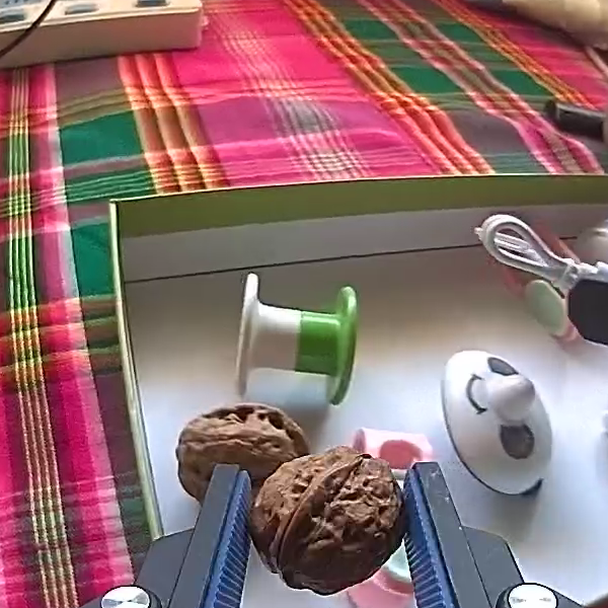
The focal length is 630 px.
For the brown walnut near (326, 519), the width is 1.1 in.
In the comparison between the green-rimmed box and the brown walnut near (326, 519), the closer to the camera is the brown walnut.
